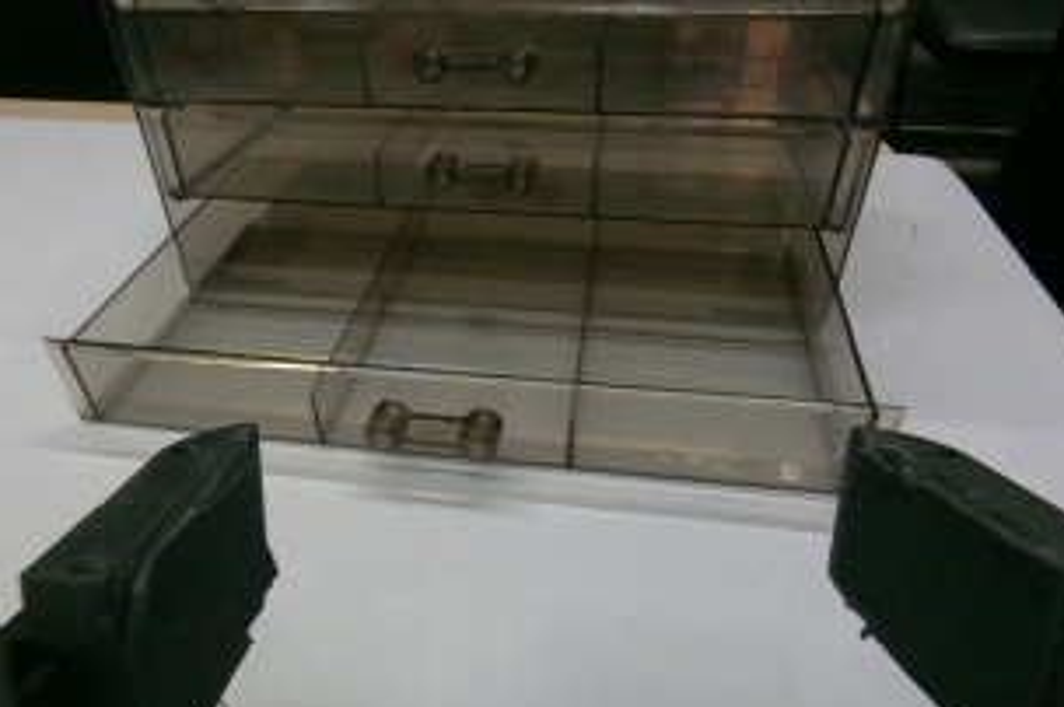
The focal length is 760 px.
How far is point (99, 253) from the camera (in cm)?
32.2
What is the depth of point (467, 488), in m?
0.205
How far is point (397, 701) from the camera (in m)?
0.157
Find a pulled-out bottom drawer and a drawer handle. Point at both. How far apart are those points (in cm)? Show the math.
Pulled-out bottom drawer: at (484, 337), depth ≈ 25.8 cm
Drawer handle: at (397, 428), depth ≈ 19.8 cm
Offset in the image plane ≈ 3.8 cm
Depth offset = 25.8 − 19.8 = 6.0 cm
Straight-line distance = √(offset in the image plane² + depth offset²) = √(3.8² + 6.0²) = 7.1 cm
